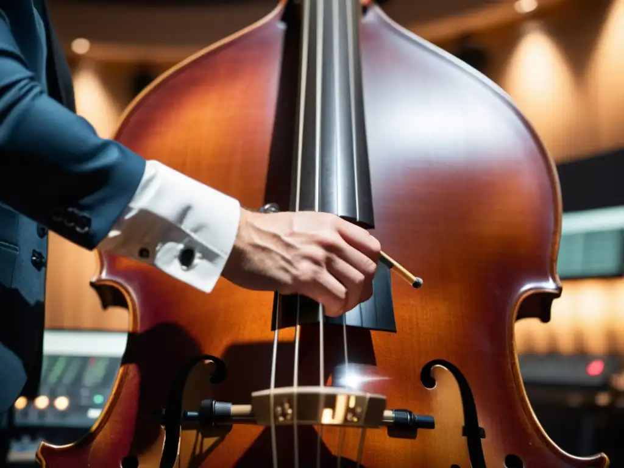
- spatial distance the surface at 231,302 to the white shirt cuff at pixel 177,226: 153 millimetres.
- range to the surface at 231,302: 724 millimetres.
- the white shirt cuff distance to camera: 594 millimetres.
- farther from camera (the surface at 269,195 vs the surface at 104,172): The surface at 269,195.
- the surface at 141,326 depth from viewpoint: 740 millimetres.
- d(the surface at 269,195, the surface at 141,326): 200 millimetres.
